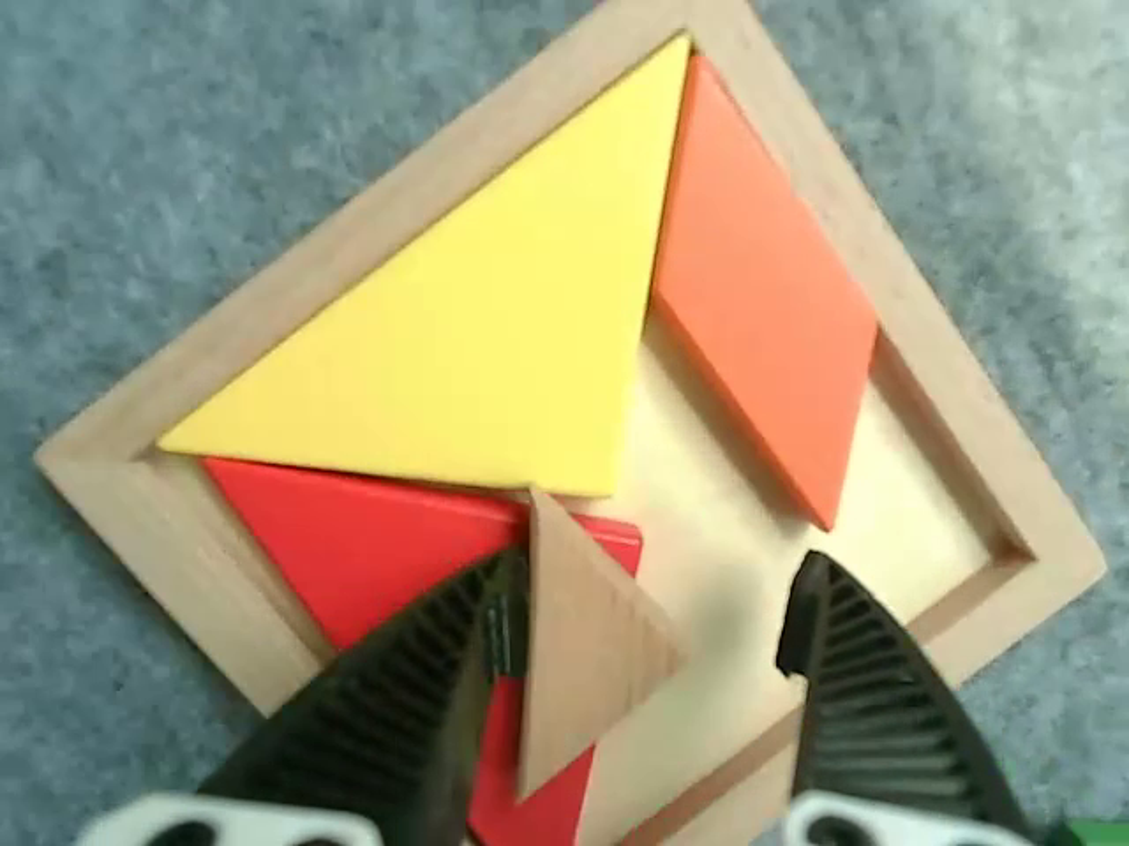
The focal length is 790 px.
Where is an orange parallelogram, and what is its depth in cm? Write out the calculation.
Location: (759, 291)
Opposite edges: (682, 346), (831, 245)
Size in the image = √((831 - 682)² + (346 - 245)²) = 180 px
Real size ≈ 2.7 cm
Distance = focal length × real size / size in the image = 790 × 2.7 / 180 = 11.8 cm
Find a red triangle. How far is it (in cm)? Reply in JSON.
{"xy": [355, 538], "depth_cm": 12.0}
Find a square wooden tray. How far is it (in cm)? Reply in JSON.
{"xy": [124, 462], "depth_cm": 11.7}
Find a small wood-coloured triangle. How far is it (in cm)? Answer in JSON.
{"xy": [591, 644], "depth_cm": 11.9}
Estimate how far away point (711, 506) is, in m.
0.133
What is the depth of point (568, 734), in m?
0.121
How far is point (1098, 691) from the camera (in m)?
0.146
